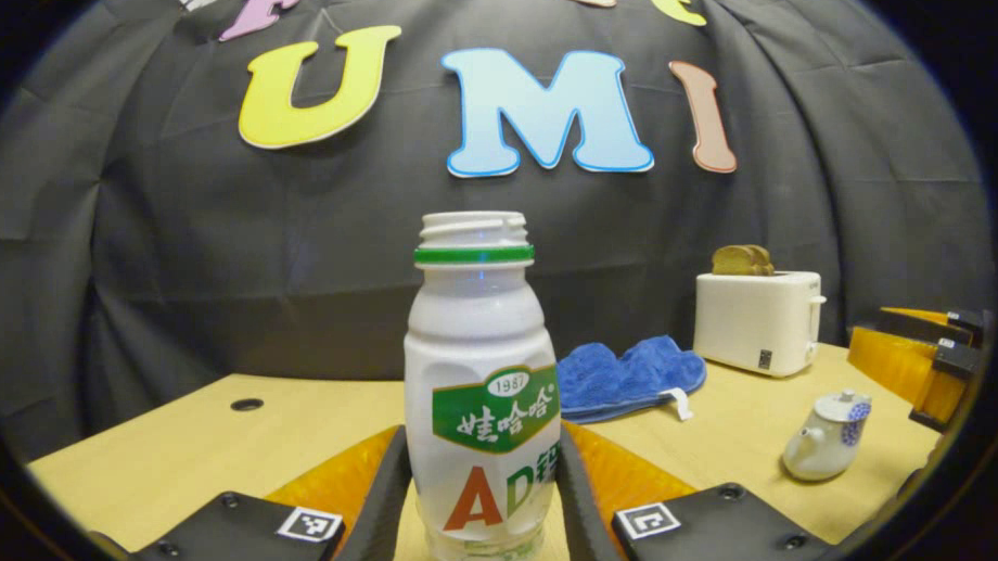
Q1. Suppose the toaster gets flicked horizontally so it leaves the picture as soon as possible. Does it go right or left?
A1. right

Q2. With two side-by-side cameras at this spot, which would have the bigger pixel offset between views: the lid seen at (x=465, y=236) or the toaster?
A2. the lid

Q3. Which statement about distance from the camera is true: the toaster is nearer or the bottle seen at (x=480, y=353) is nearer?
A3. the bottle is nearer

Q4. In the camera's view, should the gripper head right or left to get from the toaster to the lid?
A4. left

